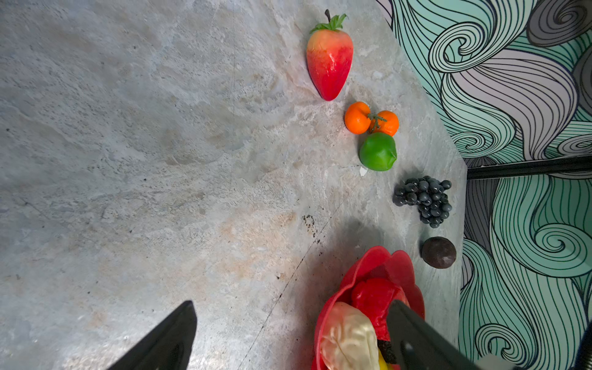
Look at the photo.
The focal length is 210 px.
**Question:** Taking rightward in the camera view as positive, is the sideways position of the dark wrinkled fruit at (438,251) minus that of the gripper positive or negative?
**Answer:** positive

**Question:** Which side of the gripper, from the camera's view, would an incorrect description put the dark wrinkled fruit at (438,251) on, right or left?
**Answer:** left

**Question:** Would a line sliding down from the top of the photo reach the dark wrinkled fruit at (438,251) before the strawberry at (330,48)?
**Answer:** no

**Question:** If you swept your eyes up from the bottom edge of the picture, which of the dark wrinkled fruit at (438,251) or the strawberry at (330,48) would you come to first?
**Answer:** the dark wrinkled fruit

